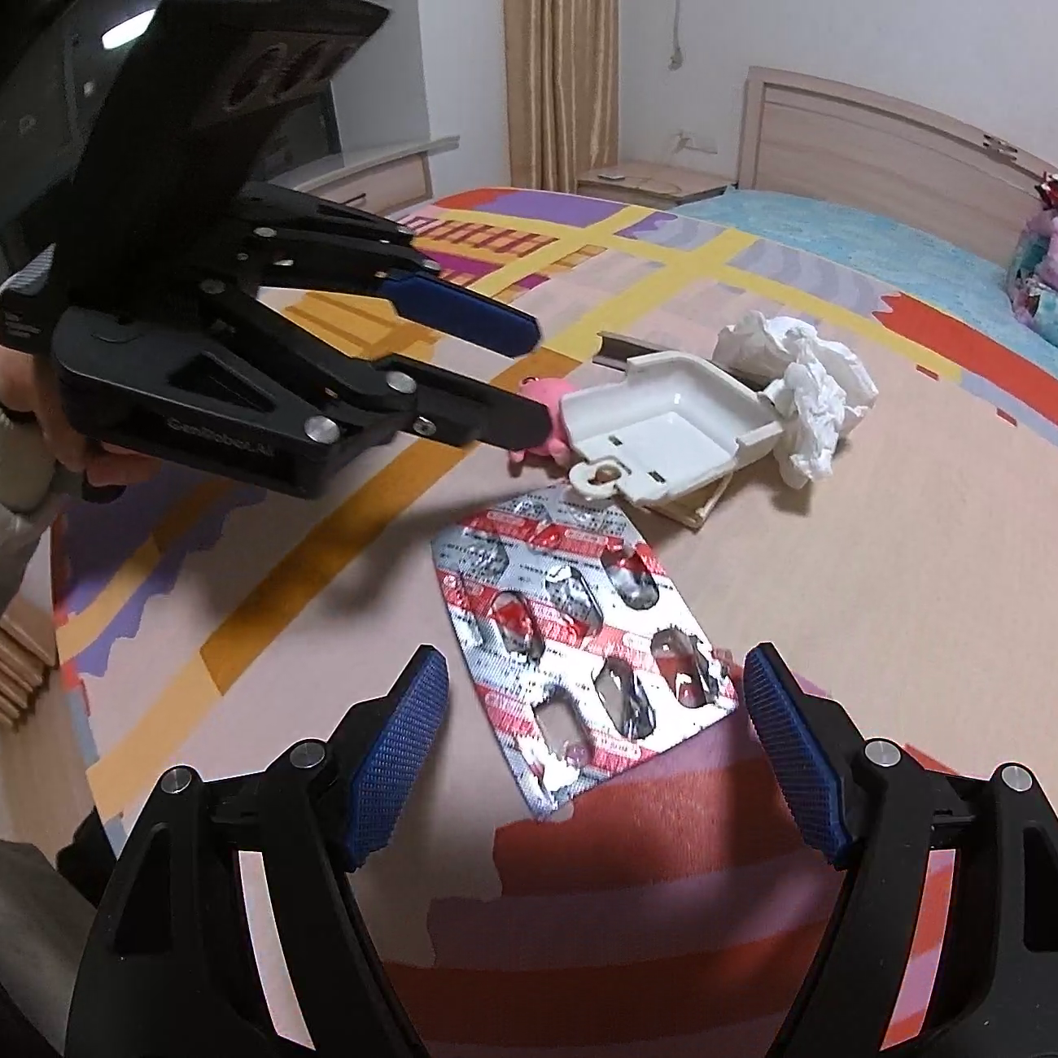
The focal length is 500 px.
[request] Is it the nightstand or the emptied red-and-silver blister pack that's closer to the camera?
[reply] the emptied red-and-silver blister pack
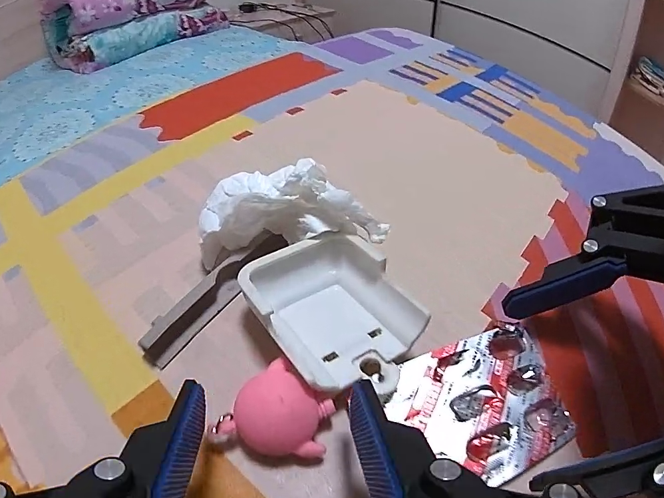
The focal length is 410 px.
[request] Is it the white plastic tray or the colourful bed cover that's closer to the camera?
[reply] the white plastic tray
